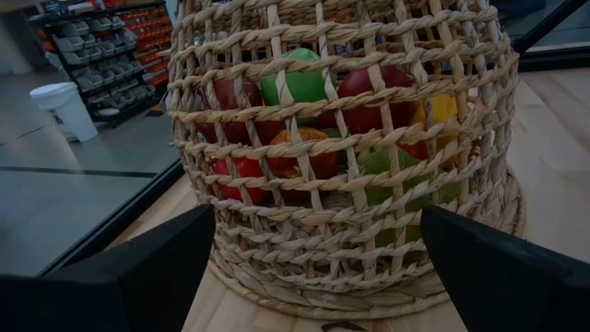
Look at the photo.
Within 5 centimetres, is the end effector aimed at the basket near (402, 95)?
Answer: no
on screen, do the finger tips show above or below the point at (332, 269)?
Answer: above
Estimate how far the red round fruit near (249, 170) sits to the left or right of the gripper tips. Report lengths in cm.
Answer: left by 4.3 centimetres
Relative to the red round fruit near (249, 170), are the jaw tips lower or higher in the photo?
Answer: lower
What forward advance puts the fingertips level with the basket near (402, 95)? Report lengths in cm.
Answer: 7.6 centimetres
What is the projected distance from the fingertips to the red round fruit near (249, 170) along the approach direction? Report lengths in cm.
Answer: 9.7 centimetres
